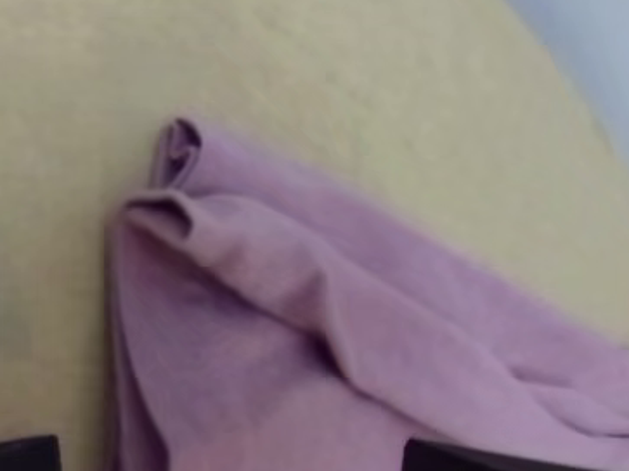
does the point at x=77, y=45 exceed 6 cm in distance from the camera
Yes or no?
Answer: yes
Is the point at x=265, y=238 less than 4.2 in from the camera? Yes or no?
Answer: no
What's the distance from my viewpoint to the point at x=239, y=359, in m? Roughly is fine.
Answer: 0.15 m
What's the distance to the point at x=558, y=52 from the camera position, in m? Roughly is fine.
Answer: 0.45 m
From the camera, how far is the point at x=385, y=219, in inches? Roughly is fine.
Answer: 8 in
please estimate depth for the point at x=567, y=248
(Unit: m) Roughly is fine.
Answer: 0.34 m
